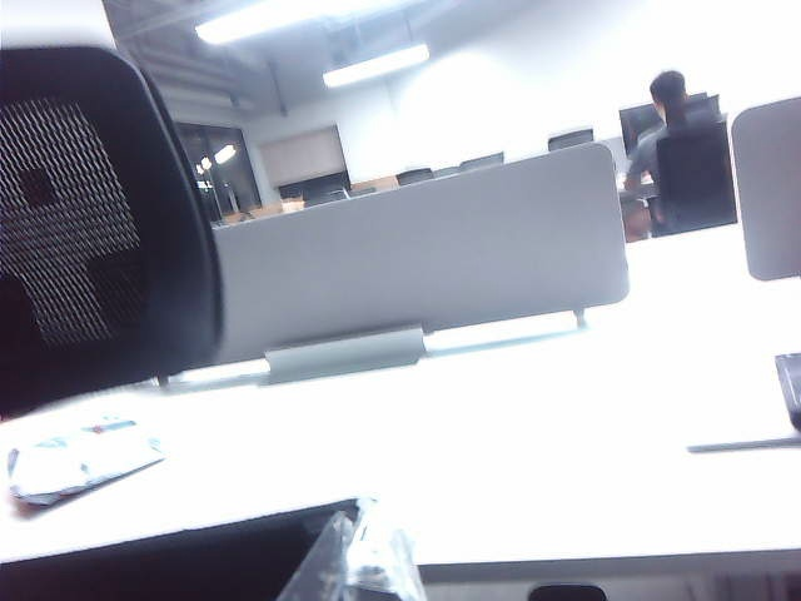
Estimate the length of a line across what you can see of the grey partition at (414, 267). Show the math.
Actual size ≈ 29.5 cm
Opposite edges: (401, 188), (424, 326)
Size in pixels = √((424 - 401)² + (326 - 188)²) = 140 px
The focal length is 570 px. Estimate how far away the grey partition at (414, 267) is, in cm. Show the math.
Depth = focal length · actual size / size in pixels = 570 · 29.5 / 140 = 120.1 cm
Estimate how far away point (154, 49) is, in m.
5.971
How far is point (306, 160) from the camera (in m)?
6.745
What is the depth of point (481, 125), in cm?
582.5
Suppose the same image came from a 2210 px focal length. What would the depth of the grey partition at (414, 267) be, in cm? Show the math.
Depth = focal length · actual size / size in pixels = 2210 · 29.5 / 140 = 465.7 cm
